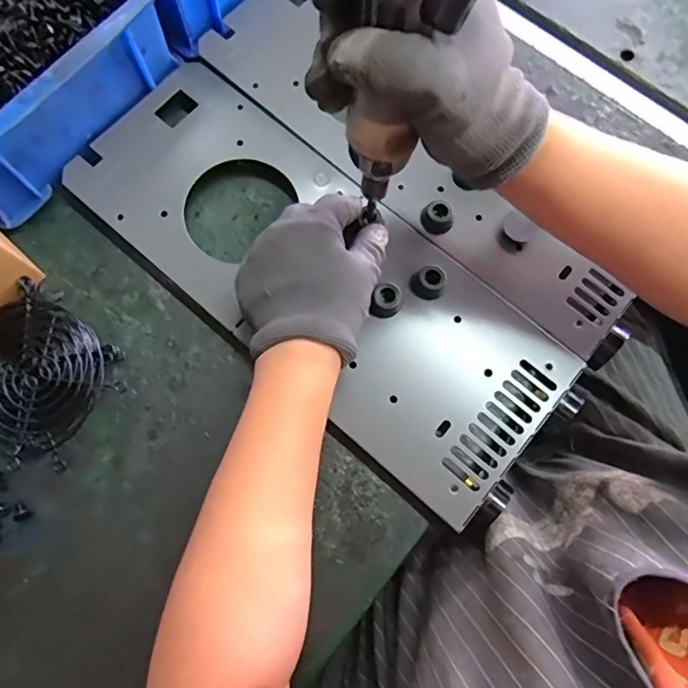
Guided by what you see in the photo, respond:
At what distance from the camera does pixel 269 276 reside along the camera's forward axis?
308mm

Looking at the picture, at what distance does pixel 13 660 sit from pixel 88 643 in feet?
0.156

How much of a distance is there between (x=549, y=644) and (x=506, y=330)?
0.652 feet

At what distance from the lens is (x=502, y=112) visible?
23.3cm

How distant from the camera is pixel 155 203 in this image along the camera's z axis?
37.8 cm

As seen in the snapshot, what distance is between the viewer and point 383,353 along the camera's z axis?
1.175ft

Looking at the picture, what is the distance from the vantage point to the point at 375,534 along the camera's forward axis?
34.2 centimetres

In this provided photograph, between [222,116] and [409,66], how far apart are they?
23.8 cm

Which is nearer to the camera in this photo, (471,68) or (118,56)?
(471,68)

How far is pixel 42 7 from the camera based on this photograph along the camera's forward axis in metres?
0.341

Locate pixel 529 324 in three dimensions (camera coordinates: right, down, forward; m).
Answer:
(0.134, -0.014, 0.365)

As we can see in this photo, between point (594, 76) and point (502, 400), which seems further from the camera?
point (594, 76)

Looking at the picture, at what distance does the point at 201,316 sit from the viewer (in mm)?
374

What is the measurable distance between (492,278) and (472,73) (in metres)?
0.177

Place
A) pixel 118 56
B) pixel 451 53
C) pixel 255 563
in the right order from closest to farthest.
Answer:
pixel 451 53 < pixel 255 563 < pixel 118 56

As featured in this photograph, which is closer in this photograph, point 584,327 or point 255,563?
point 255,563

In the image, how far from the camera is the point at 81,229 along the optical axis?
389mm

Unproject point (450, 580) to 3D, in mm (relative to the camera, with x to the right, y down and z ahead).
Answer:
(74, 163, 348)

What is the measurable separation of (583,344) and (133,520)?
1.103 ft

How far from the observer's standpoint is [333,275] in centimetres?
30.4

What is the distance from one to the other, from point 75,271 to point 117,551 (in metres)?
0.206

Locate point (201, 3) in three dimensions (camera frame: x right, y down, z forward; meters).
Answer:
(-0.112, -0.268, 0.394)

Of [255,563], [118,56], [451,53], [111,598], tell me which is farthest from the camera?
[118,56]
